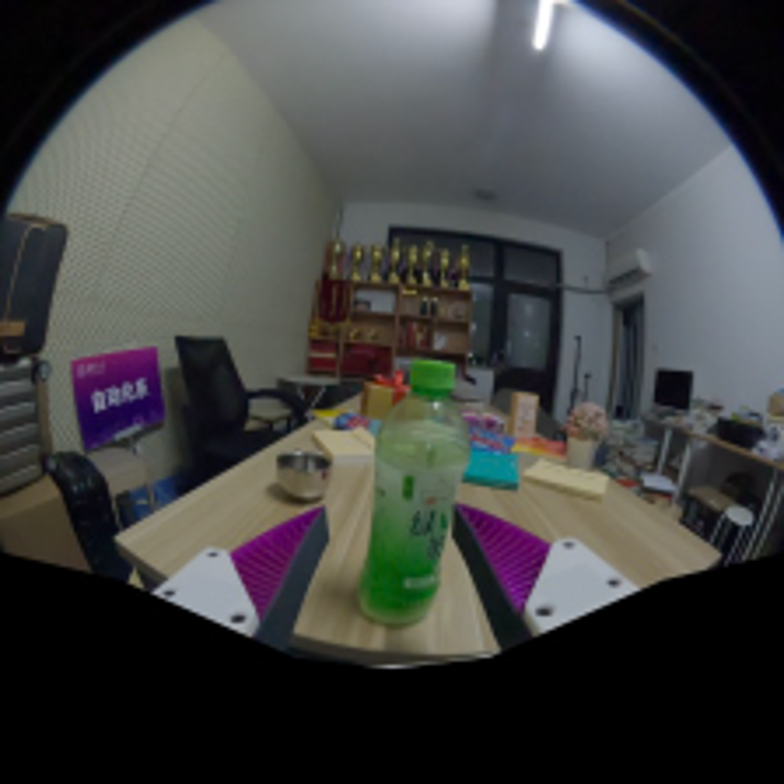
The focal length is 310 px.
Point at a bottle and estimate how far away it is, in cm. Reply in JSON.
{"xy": [421, 446], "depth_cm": 17.7}
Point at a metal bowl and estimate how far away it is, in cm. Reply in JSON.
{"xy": [302, 474], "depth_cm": 37.9}
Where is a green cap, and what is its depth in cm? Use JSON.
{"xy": [428, 376], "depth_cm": 19.1}
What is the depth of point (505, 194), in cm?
277.4
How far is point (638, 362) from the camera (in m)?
2.99
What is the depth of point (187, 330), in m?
1.45
